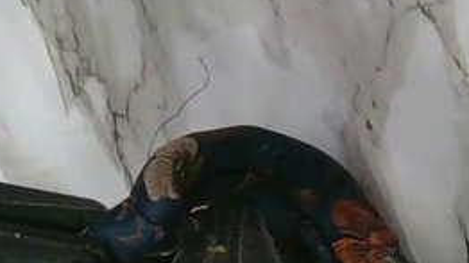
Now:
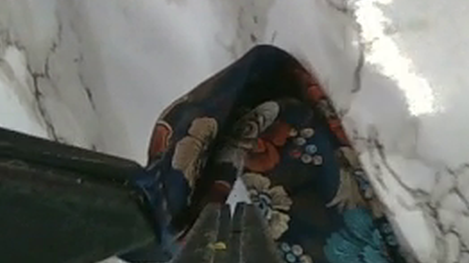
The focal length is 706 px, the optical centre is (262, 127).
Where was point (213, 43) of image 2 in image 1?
[320, 123]
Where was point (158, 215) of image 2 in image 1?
moved
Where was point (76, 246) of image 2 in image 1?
moved
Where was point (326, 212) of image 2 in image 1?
out of view
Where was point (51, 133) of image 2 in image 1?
[128, 181]
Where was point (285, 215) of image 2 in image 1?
out of view
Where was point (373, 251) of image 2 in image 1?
out of view
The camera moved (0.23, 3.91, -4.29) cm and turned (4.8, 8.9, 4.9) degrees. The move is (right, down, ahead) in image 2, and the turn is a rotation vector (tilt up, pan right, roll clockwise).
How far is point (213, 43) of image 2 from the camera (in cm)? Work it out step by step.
In image 1: (320, 123)
Lens distortion: small
Without the rotation = (320, 123) rotated by (-4.8, -8.9, -4.9) degrees = (212, 182)
Disparity in y = 182 - 43 = 139 px
Pixels from centre = 182 - 127 = 55 px
Depth = (focal length * move down - pixels from centre * move ahead) / disparity = (706 * 3.91 - 55 * (-4.29)) / 139 = (2760.46 - (-235.95)) / 139 = 2996.41 / 139 = 21.6 cm
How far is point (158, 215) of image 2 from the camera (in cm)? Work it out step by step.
In image 1: it moved, so can't triangulate
Depth ≈ 15.1 cm
